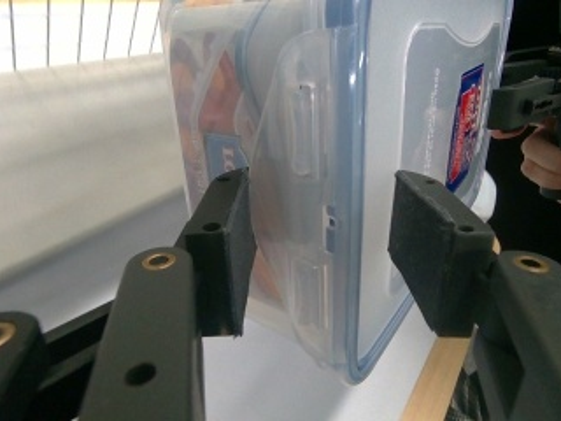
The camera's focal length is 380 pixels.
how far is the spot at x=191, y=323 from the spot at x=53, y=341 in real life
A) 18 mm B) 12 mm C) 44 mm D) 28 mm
D)

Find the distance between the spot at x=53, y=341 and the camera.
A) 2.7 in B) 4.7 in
A)

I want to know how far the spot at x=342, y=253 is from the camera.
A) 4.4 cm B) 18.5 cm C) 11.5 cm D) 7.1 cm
C)

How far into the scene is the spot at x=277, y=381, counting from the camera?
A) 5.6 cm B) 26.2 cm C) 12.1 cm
B)

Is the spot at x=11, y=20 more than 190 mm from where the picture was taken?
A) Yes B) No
A)

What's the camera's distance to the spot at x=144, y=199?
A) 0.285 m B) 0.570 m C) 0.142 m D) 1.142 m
A)

